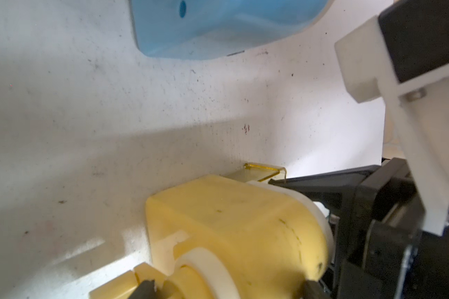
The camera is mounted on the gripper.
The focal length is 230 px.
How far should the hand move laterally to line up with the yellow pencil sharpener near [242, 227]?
6 mm right
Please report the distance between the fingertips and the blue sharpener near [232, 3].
99 mm
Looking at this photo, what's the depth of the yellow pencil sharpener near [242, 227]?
96 mm
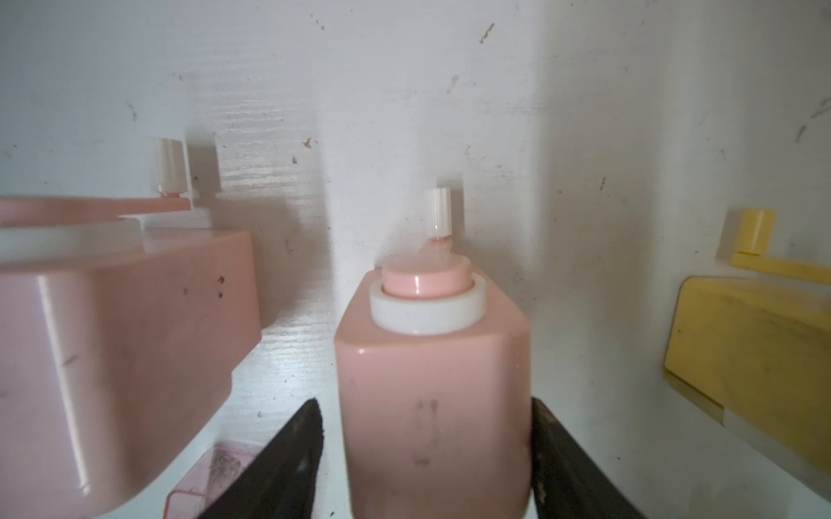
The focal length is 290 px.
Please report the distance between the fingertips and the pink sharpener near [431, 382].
32 mm
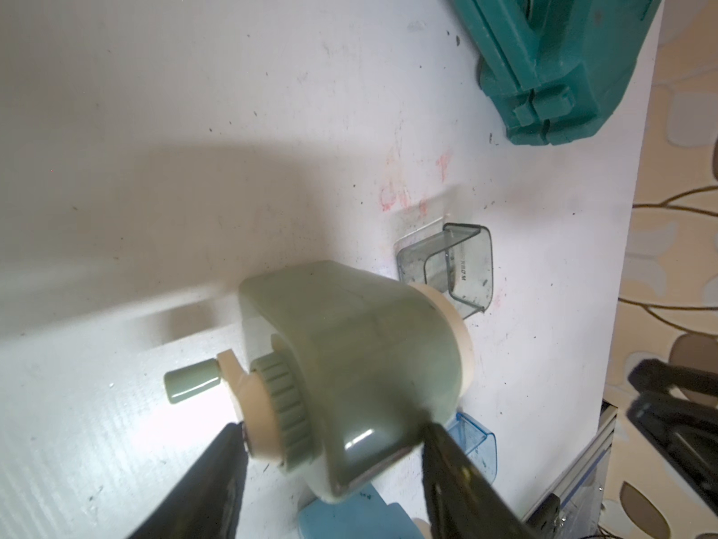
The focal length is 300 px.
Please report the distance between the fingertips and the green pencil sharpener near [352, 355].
29 mm
